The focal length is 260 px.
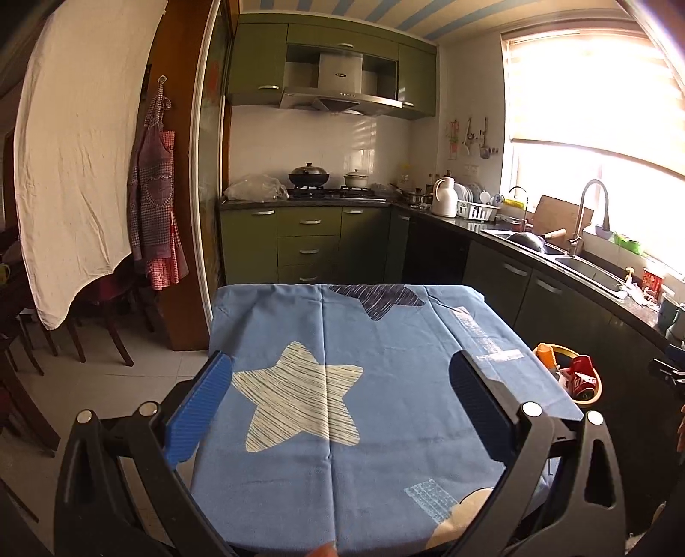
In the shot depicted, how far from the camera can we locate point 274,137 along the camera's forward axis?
1.996 meters

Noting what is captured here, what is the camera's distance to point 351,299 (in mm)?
611

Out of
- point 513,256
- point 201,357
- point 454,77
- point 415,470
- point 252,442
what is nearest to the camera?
point 415,470

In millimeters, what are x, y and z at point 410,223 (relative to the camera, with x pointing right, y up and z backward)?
(487, 399, -1732)

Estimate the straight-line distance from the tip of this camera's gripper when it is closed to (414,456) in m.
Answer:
0.241

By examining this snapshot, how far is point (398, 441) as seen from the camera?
285 mm

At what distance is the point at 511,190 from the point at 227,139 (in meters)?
2.214

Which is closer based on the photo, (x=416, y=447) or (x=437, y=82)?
(x=416, y=447)

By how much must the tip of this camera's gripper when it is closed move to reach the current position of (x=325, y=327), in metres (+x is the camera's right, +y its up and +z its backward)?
(-0.028, -0.057, -0.390)

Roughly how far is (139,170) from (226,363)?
4.263ft

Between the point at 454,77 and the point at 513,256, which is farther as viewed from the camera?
the point at 454,77

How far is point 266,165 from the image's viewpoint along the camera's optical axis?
2.075 meters

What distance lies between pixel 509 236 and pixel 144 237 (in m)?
1.837

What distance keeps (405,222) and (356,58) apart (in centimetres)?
147.9

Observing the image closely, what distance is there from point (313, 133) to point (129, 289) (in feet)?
6.309

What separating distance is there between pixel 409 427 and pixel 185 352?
5.061 ft

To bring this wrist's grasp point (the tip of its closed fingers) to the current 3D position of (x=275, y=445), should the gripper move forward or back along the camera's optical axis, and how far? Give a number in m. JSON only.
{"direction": "forward", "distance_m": 0.141}

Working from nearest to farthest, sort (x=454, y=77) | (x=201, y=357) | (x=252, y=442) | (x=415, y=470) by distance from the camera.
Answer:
(x=415, y=470), (x=252, y=442), (x=201, y=357), (x=454, y=77)

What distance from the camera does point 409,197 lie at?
6.370ft

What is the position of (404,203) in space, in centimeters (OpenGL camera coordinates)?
(50.4, 60.2, -193.6)

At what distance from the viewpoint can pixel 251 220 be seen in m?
1.729

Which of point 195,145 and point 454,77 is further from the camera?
point 454,77

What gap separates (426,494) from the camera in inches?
8.26

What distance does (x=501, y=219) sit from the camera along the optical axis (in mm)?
1478

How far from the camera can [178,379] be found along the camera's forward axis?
1192 mm

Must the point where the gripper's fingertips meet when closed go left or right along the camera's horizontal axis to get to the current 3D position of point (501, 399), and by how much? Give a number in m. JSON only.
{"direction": "right", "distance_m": 0.055}

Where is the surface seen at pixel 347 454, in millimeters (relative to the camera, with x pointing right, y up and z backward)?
(10, -208, -267)
